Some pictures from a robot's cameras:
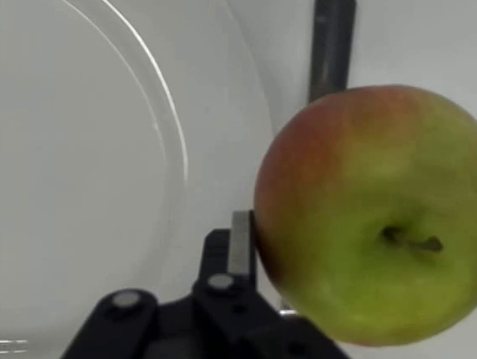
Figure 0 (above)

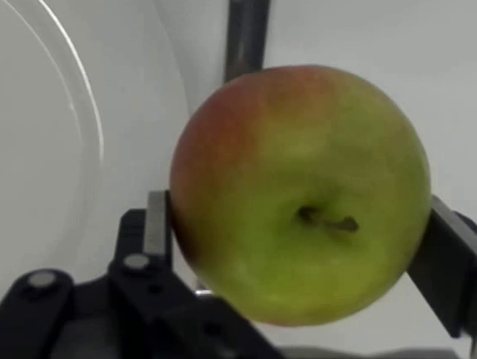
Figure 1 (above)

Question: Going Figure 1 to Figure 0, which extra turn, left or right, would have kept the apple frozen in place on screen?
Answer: Right

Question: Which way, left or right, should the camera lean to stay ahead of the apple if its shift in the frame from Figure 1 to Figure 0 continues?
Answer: Right

